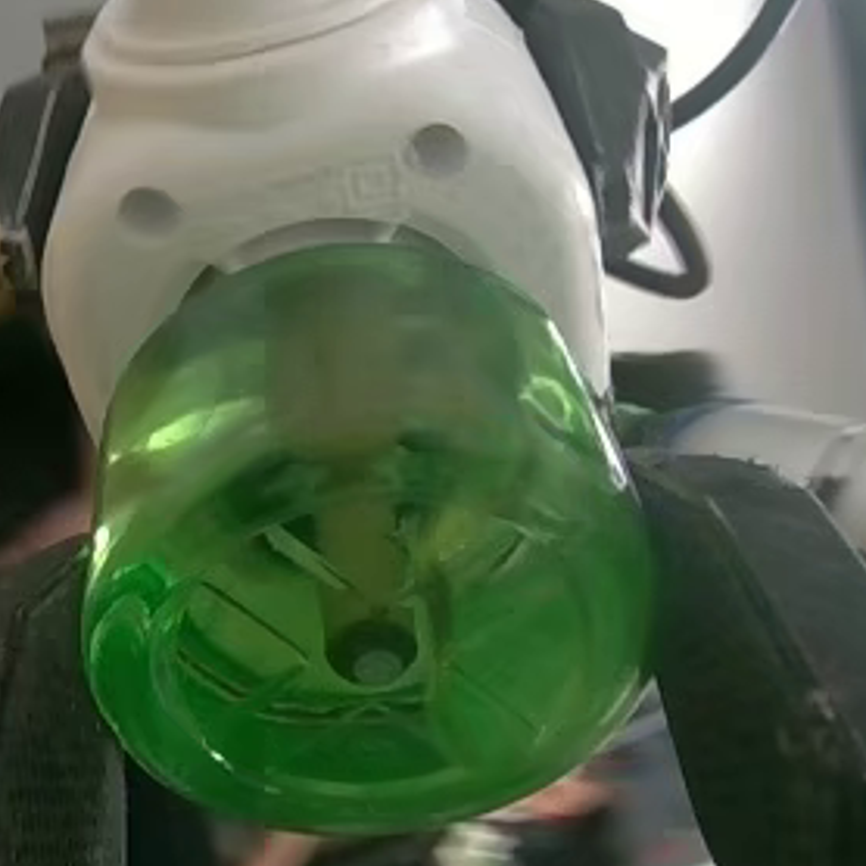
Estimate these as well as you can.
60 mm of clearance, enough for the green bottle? Yes
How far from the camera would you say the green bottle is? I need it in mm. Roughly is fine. 86
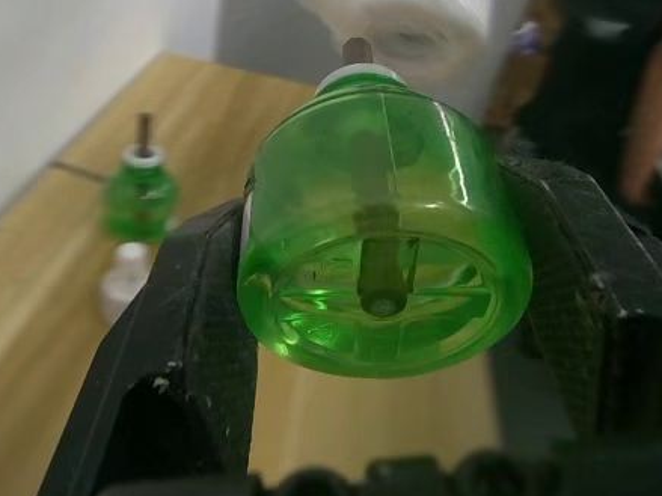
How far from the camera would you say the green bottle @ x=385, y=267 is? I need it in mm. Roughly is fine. 79
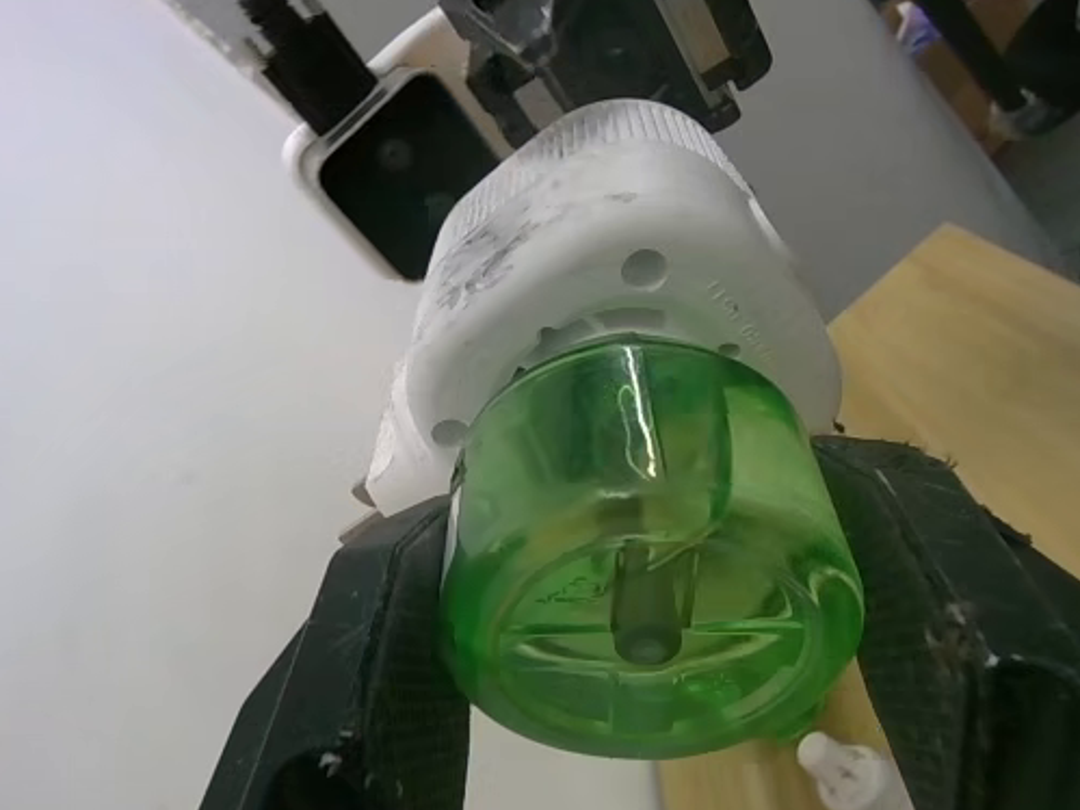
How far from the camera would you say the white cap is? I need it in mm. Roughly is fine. 331
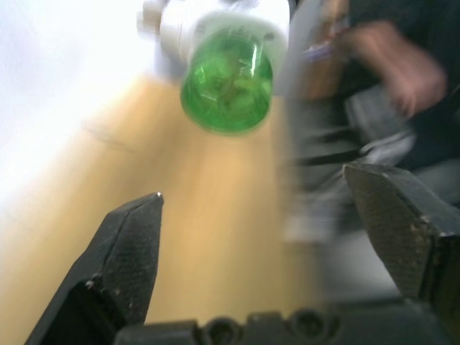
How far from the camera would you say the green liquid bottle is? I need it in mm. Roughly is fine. 150
